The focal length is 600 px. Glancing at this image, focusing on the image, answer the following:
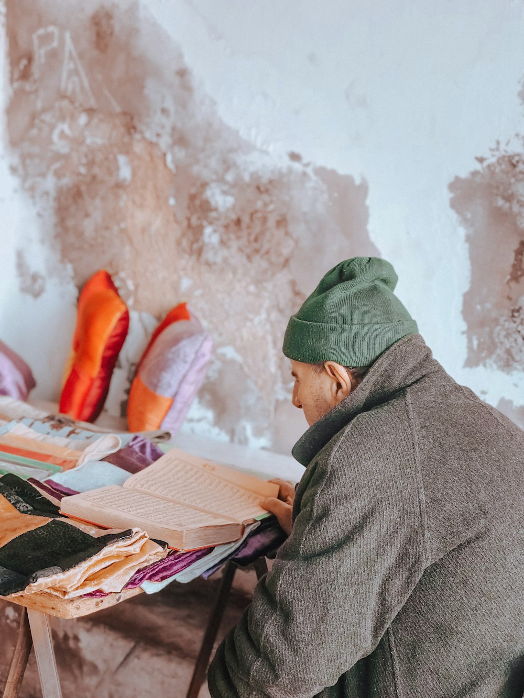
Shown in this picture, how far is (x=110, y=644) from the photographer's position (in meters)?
2.07

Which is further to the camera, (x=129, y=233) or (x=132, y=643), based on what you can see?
(x=129, y=233)

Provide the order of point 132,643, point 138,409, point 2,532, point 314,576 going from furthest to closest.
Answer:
point 138,409 > point 132,643 > point 2,532 > point 314,576

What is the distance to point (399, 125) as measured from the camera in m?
2.12

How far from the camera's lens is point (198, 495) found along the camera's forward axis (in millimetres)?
1457

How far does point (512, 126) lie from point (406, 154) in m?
0.35

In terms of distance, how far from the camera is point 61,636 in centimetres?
211

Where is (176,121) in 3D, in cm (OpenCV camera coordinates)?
(-36, -95, 252)

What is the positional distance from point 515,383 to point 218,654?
1379 mm

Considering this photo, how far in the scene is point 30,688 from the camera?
76.2 inches

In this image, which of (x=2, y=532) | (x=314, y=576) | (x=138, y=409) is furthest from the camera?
(x=138, y=409)

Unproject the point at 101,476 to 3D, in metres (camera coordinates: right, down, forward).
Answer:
(-0.40, 0.32, 1.51)

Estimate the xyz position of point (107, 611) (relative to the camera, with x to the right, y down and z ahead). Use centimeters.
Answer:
(-55, 93, 212)

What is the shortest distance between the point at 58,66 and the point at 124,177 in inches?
23.9

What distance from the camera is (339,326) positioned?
3.80 feet

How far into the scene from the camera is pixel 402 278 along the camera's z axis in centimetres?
219

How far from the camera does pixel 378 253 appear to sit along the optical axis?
2.21 m

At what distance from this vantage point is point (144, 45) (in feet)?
8.27

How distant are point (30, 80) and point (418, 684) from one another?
289 cm

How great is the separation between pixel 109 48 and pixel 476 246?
1.77m

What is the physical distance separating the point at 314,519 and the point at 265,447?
156cm

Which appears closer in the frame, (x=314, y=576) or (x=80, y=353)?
(x=314, y=576)

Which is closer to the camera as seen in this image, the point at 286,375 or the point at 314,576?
the point at 314,576
